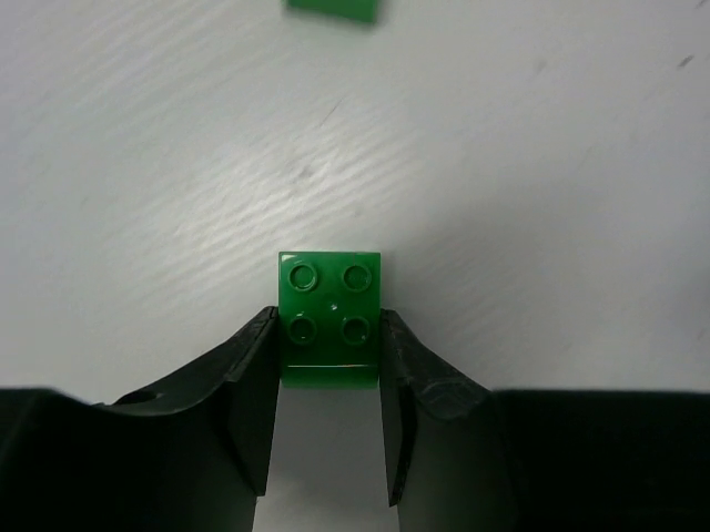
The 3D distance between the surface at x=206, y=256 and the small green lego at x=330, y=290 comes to 4.8 centimetres.
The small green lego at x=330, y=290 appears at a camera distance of 13.8 centimetres.
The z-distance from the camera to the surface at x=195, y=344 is 15.5 centimetres.
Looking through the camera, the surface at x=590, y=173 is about 15.3 centimetres away.
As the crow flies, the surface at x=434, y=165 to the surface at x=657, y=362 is 10.8 centimetres.
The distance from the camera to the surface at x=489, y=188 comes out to 15.3 centimetres.
